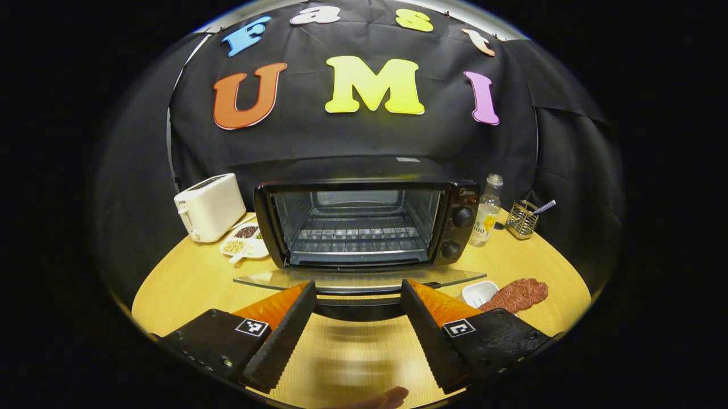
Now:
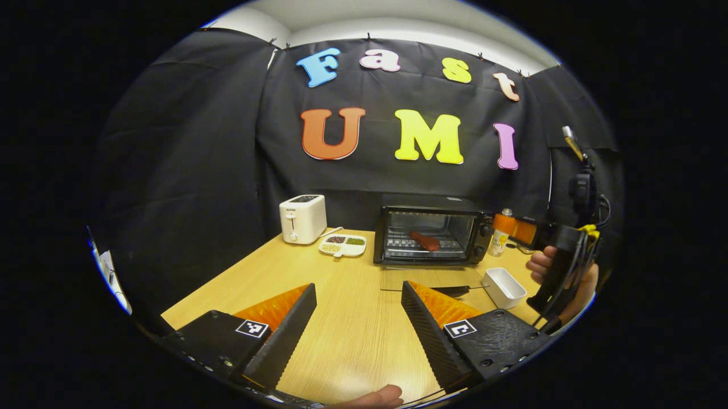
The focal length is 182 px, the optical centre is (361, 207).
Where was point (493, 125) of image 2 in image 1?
[464, 73]
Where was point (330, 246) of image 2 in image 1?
[235, 243]
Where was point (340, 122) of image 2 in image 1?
[256, 82]
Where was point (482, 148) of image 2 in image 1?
[449, 97]
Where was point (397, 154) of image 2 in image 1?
[328, 107]
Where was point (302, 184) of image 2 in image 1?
[215, 163]
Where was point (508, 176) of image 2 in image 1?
[486, 132]
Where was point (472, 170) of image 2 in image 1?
[437, 121]
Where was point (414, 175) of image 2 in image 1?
[355, 132]
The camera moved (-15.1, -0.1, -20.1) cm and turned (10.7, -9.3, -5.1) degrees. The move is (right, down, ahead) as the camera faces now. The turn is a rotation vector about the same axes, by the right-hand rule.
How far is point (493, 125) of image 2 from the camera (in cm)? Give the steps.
In image 1: (464, 73)
Lens distortion: too large to triangulate
Estimated depth ~ 64.9 cm
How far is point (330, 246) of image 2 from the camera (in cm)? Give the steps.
In image 1: (235, 243)
Lens distortion: too large to triangulate
Estimated depth ~ 55.6 cm
